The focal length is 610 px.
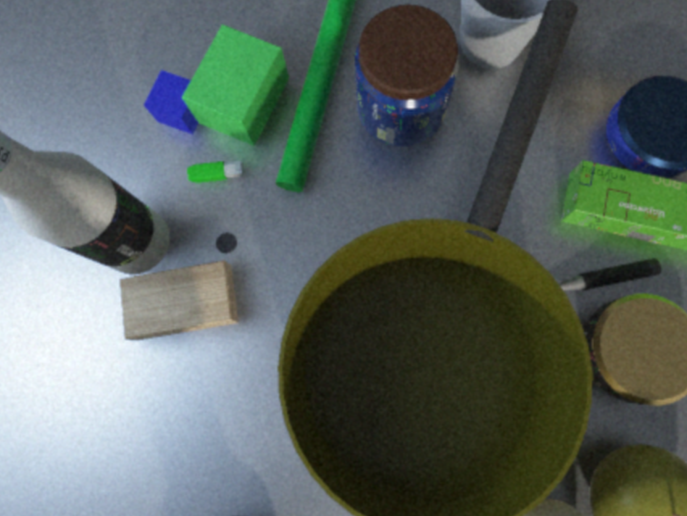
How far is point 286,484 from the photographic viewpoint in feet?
1.613

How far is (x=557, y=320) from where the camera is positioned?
16.65 inches

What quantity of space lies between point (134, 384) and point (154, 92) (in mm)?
247

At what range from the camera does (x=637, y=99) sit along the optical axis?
19.78 inches

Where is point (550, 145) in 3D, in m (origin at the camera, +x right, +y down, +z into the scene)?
(0.185, -0.100, 0.535)

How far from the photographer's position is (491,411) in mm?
491

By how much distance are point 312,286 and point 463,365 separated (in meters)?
0.163

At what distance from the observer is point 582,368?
0.393 meters

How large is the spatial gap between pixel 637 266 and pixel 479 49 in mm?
227

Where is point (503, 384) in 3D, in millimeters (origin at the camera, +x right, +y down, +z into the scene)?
(130, 102, 494)

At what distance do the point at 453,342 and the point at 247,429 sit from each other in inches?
7.15

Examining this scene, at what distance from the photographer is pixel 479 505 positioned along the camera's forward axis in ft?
1.382

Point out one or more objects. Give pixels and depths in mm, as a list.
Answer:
- can (644, 350): 464 mm
- block (178, 300): 496 mm

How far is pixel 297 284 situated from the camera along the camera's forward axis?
521 mm

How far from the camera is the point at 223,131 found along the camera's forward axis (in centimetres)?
54.3

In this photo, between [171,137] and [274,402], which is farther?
[171,137]
